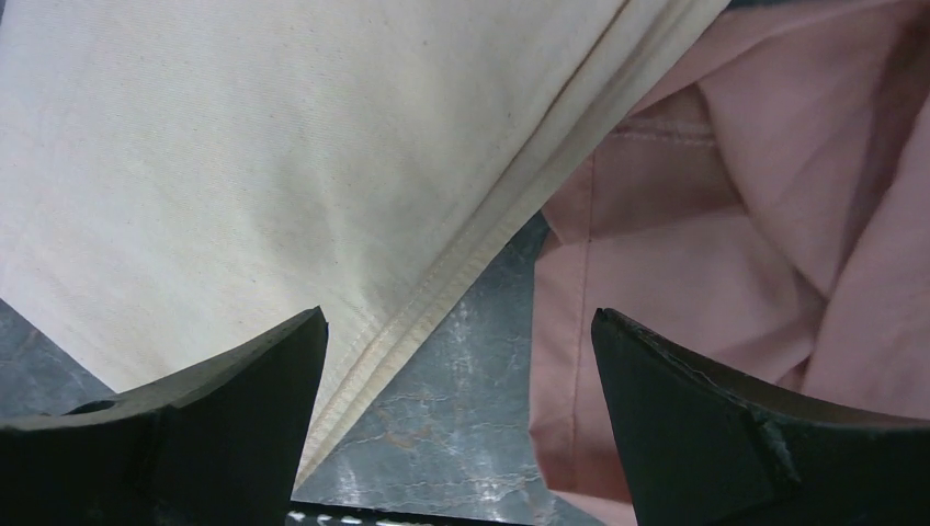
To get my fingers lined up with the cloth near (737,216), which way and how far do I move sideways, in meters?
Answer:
Right: 0.088 m
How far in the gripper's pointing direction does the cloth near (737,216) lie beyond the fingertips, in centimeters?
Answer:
2.4 cm
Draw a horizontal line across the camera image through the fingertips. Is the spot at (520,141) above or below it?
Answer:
Above
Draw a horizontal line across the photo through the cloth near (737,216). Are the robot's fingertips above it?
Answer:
No
